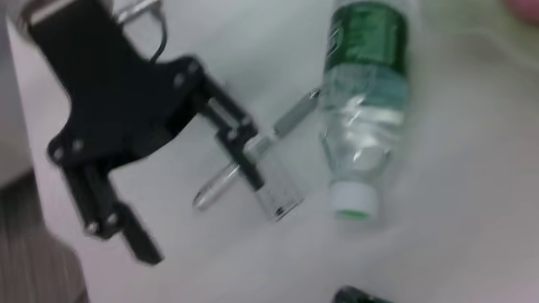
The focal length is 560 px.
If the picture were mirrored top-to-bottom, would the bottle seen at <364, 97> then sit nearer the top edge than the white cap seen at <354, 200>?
No.
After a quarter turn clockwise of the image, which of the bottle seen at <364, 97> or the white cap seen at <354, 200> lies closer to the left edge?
The white cap.
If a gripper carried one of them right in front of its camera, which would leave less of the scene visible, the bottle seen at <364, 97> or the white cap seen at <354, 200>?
The bottle.
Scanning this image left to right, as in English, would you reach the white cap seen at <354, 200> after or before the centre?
After.
